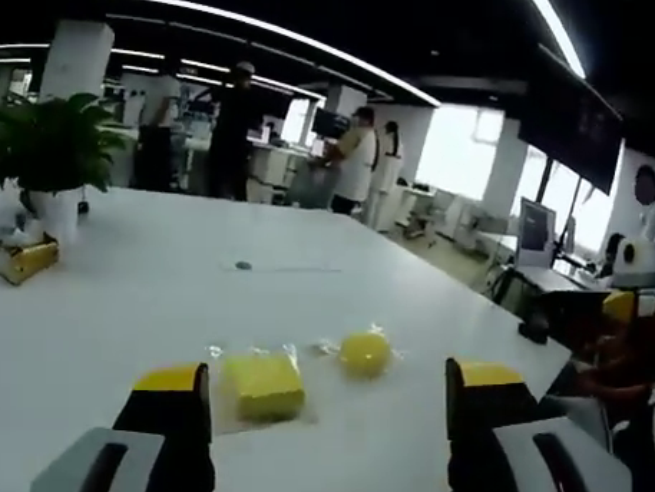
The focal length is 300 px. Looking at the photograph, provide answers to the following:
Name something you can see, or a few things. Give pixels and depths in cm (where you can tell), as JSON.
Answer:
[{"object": "square yellow silicone block", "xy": [264, 385], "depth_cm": 32.3}, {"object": "round yellow silicone block", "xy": [364, 353], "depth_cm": 44.3}, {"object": "green leafy plant", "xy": [49, 142]}, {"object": "white pot", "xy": [59, 214]}]

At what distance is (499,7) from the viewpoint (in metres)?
1.939

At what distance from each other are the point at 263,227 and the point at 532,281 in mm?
919

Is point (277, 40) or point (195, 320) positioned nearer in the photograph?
point (195, 320)

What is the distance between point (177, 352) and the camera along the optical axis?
1.221 ft

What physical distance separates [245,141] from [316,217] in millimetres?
1933

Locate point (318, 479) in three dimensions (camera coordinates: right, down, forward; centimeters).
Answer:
(-0.9, 24.9, 25.2)

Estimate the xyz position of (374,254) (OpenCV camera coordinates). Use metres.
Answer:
(0.164, 0.030, 1.046)

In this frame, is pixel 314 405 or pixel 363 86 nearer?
pixel 314 405

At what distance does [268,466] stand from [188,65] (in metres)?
6.938

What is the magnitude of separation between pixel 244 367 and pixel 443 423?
0.288 metres

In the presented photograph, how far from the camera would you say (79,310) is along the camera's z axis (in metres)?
0.351

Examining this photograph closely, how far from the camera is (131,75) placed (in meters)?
4.383

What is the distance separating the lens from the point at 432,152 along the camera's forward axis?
18.605 feet

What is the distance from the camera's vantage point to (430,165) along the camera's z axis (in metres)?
5.689

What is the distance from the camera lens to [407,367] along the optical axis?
18.93 inches

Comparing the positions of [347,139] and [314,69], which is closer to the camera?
[347,139]

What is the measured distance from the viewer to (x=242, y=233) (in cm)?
89.4
